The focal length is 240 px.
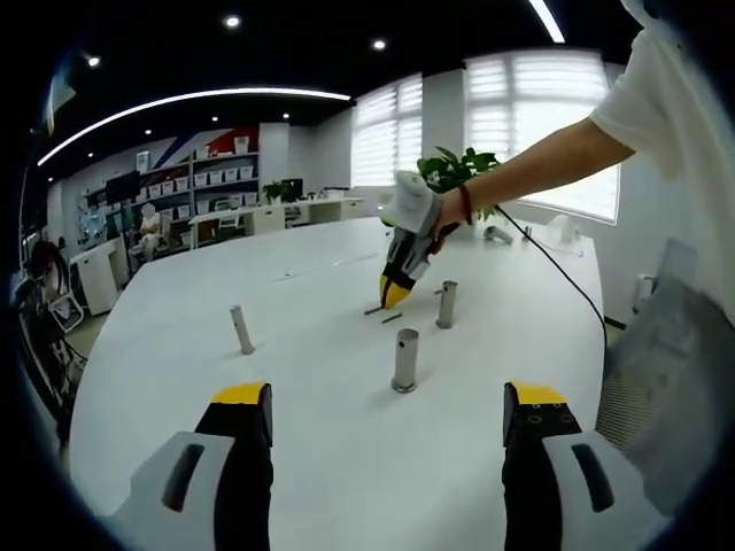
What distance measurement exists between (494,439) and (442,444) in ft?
0.15

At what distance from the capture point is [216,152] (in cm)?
362.3

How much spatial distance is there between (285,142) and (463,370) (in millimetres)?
5752

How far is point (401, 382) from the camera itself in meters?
0.22

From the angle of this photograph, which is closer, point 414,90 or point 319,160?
point 414,90

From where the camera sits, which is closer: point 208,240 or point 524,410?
point 524,410

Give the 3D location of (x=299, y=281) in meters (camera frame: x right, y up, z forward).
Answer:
(-0.175, -0.004, 0.478)

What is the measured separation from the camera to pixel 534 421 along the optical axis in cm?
6.5

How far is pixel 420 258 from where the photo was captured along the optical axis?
331mm

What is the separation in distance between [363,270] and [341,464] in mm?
432

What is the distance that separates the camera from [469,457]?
146 mm

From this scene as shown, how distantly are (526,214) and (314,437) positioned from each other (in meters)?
2.55

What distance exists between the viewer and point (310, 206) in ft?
13.24

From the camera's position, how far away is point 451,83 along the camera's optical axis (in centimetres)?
220.8

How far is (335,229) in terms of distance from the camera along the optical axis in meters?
1.03

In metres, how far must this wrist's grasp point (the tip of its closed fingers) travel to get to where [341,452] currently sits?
0.10

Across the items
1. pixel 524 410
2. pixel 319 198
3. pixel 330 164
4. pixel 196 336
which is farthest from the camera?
pixel 330 164

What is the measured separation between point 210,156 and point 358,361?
17.477ft

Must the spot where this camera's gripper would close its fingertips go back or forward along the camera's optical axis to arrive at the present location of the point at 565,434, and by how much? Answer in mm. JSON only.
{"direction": "back", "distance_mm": 64}

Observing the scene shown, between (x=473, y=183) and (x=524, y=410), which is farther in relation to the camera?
(x=473, y=183)

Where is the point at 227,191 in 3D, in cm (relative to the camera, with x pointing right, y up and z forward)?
(-317.6, 180.7, 394.0)

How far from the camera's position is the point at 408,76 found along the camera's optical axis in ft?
8.79

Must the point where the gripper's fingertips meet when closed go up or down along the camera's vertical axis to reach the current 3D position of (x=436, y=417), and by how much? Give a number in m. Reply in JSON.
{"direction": "down", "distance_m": 0.065}

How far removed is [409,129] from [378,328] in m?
3.46

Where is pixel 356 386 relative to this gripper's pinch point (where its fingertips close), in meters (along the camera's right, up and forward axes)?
(-0.032, -0.049, 0.112)

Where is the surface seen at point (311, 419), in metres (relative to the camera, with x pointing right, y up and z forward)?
(-0.065, -0.124, 0.183)

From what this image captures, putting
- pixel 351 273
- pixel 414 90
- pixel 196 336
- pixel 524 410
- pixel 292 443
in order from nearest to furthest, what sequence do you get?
1. pixel 524 410
2. pixel 292 443
3. pixel 196 336
4. pixel 351 273
5. pixel 414 90
